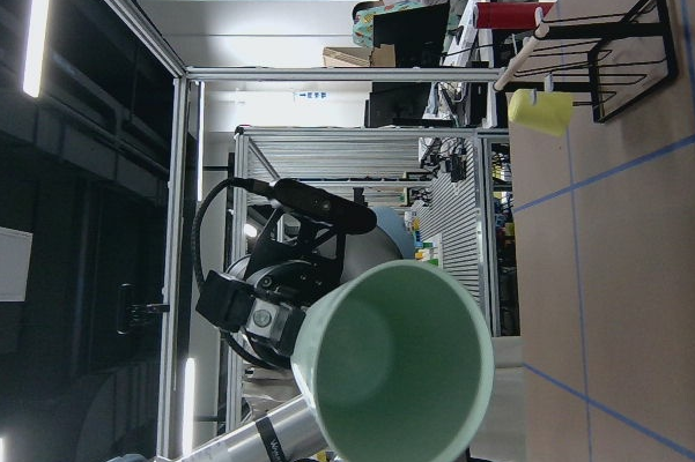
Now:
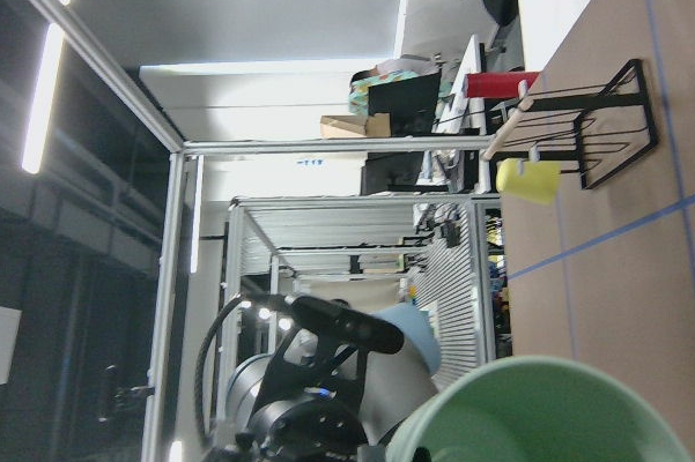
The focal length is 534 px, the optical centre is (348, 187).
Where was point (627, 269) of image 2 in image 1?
[634, 202]
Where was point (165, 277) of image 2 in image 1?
[174, 202]
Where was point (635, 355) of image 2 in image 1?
[635, 285]
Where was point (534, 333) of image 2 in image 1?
[535, 263]
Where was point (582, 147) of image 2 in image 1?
[597, 78]
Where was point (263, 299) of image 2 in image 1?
moved
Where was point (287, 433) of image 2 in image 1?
moved
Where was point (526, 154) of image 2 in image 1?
[539, 84]
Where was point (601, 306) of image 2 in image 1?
[605, 238]
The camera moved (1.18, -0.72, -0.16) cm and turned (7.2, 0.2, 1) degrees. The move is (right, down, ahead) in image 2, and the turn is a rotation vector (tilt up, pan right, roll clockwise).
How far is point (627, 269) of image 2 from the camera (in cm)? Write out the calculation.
Same point in image 1: (634, 202)
Lens distortion: small
Corrected for the turn = (634, 202) rotated by (-7.2, -0.2, -1) degrees = (636, 265)
Parallax in x = 636 - 627 = 9 px, too small to triangulate
Estimated depth ≈ 81.4 cm
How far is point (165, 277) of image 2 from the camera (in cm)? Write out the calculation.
Same point in image 1: (174, 202)
Lens distortion: small
Corrected for the turn = (174, 202) rotated by (-7.2, -0.2, -1) degrees = (171, 273)
Parallax in x = 171 - 165 = 6 px, too small to triangulate
Estimated depth ≈ 146.6 cm
